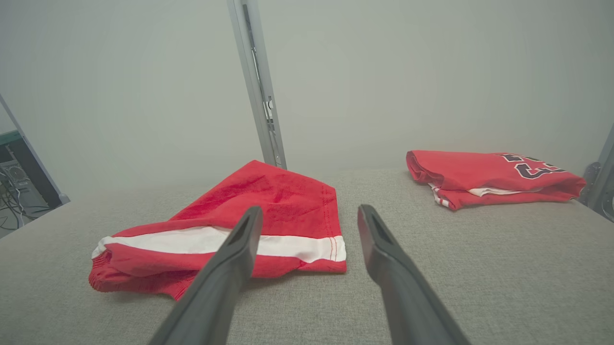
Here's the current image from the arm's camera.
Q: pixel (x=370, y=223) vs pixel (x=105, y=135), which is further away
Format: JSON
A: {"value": "pixel (x=105, y=135)"}
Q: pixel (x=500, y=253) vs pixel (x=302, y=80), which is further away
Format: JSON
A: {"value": "pixel (x=302, y=80)"}
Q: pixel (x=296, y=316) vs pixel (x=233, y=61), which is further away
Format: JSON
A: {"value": "pixel (x=233, y=61)"}
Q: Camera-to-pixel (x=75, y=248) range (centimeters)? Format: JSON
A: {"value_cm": 34.8}
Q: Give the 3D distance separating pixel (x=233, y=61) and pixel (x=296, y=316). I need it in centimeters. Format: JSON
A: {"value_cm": 71.5}
